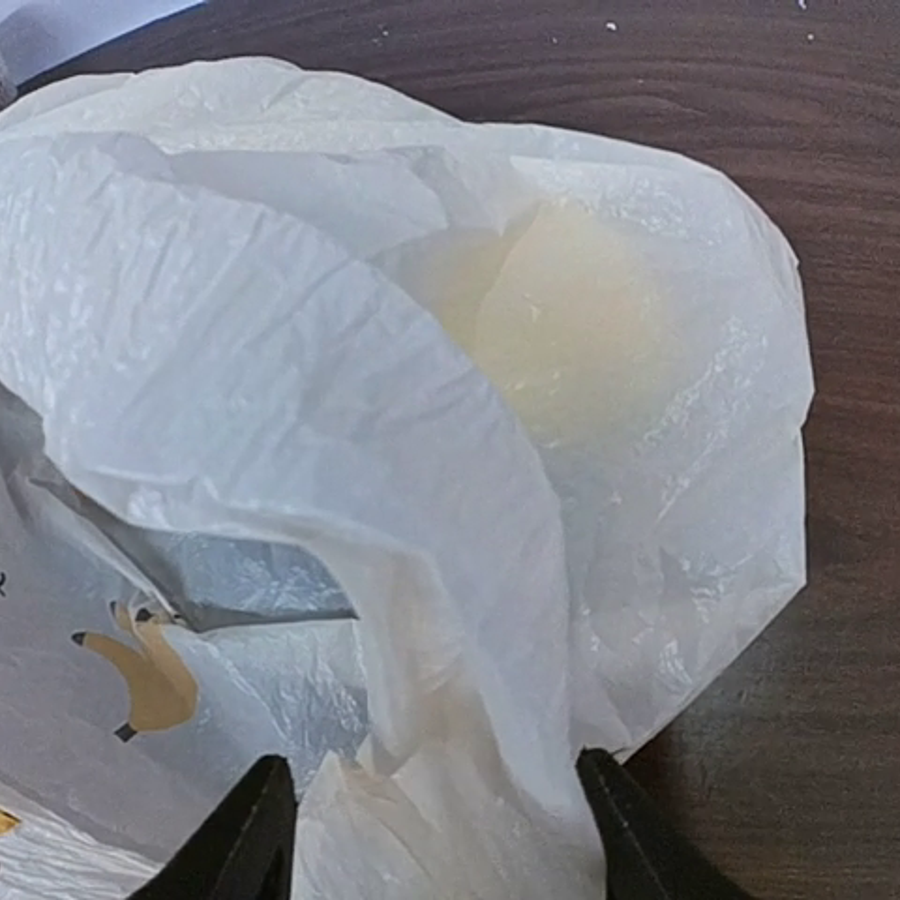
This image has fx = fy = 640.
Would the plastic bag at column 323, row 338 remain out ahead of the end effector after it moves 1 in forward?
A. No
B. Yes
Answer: B.
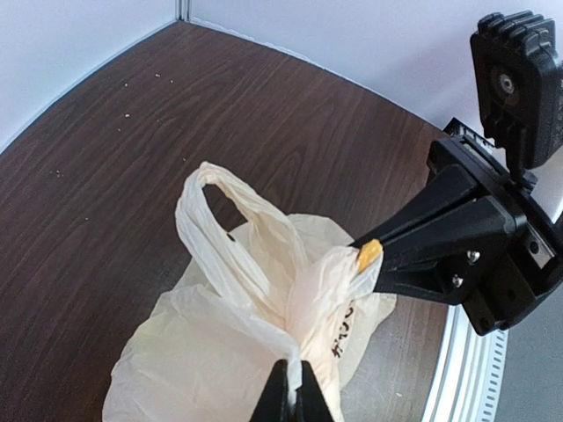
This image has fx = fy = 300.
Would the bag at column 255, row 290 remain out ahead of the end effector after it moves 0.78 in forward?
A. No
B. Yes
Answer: B.
